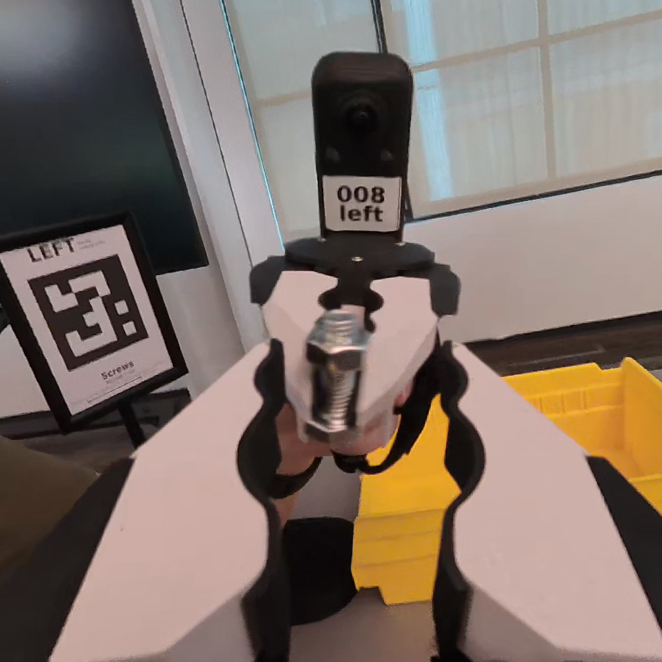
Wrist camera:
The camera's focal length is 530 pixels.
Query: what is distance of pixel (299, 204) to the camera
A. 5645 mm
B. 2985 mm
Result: B. 2985 mm
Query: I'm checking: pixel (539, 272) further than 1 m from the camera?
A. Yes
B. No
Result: A. Yes
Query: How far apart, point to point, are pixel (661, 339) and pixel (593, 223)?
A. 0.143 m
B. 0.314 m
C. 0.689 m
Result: C. 0.689 m
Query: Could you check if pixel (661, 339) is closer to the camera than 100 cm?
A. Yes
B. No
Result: B. No
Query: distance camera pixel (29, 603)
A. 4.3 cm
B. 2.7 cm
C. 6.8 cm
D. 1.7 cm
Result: C. 6.8 cm
